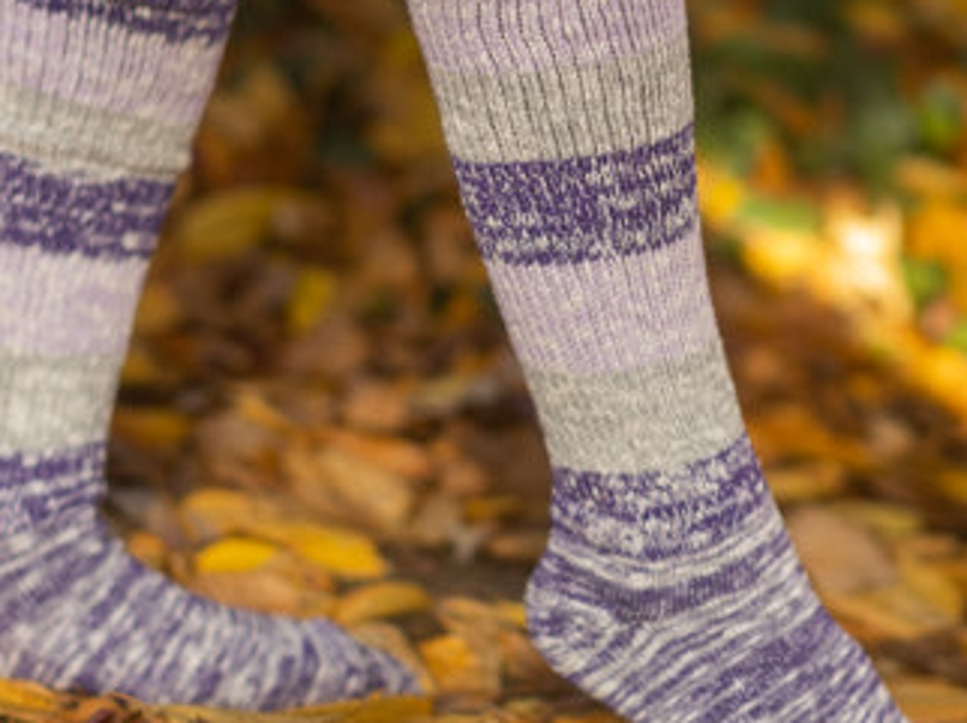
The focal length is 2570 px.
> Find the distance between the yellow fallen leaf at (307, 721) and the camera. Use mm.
Close to 1078 mm.
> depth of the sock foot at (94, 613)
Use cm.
Approximately 110.6 cm.
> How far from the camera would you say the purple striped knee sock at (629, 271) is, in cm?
About 99.6 cm from the camera.
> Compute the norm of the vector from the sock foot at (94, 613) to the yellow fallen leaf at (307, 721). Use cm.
~10.8 cm
